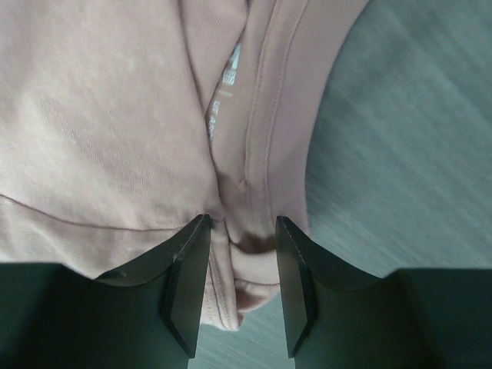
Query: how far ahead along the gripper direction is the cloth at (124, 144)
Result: The cloth at (124, 144) is 1.8 cm ahead.
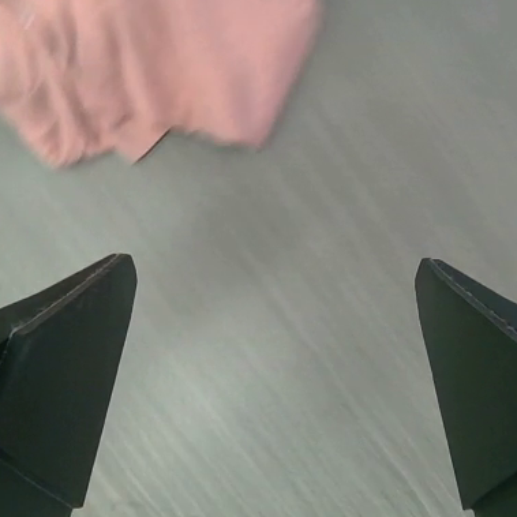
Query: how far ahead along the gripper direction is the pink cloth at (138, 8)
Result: The pink cloth at (138, 8) is 24.1 cm ahead.
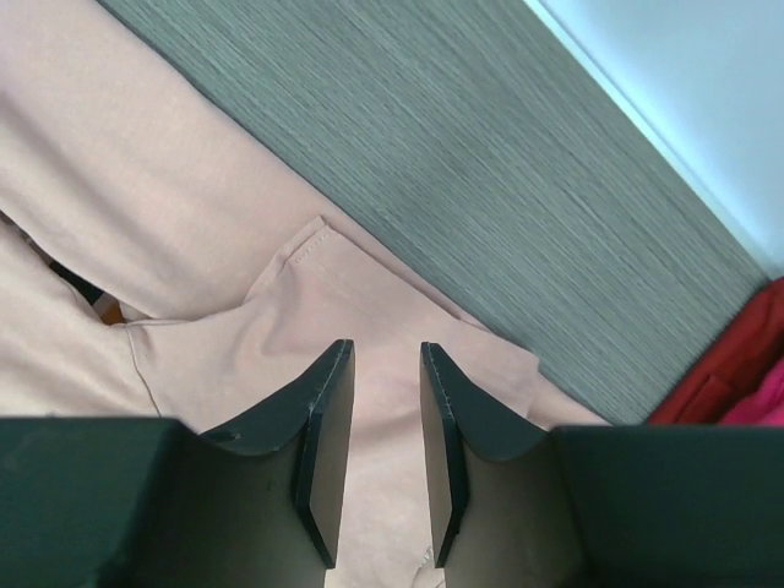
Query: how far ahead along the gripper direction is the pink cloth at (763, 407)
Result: The pink cloth at (763, 407) is 3.9 cm ahead.
